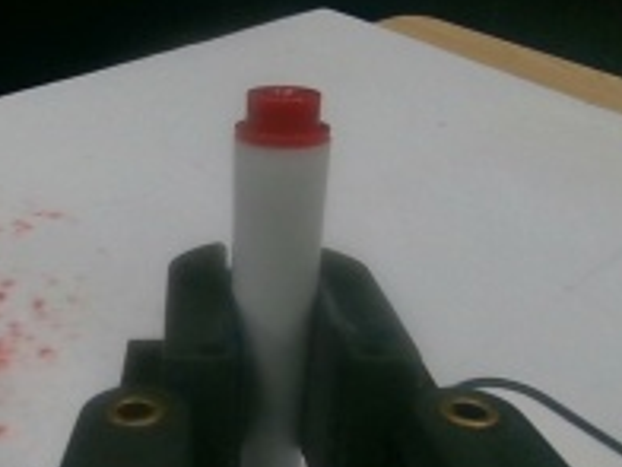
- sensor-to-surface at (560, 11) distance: 138.1 cm
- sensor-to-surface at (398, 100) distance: 37.9 cm
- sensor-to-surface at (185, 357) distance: 7.4 cm
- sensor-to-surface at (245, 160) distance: 8.2 cm
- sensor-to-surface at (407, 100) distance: 38.0 cm
